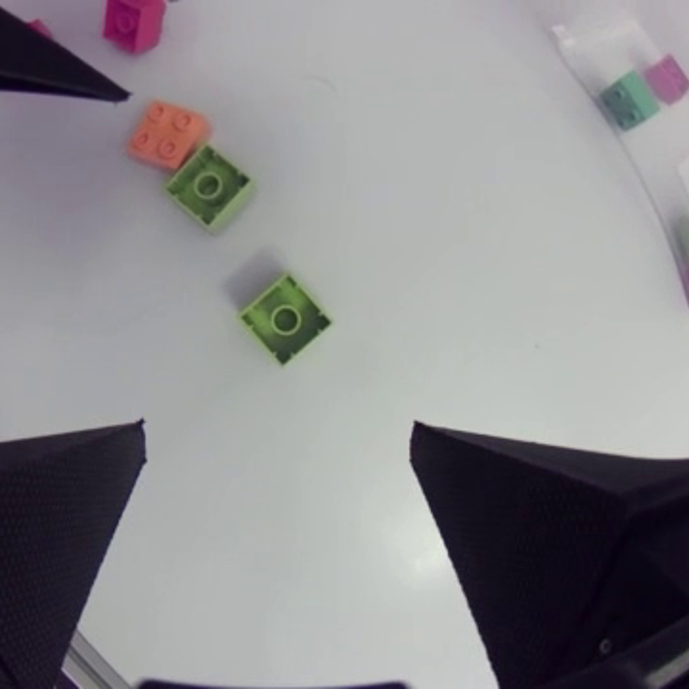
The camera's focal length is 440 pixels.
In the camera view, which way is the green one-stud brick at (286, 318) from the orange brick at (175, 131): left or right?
right
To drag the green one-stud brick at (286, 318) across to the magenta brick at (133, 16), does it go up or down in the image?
up
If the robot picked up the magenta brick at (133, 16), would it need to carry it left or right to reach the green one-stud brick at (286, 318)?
right
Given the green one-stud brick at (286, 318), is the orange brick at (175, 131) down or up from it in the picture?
up
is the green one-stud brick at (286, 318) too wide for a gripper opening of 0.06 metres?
no
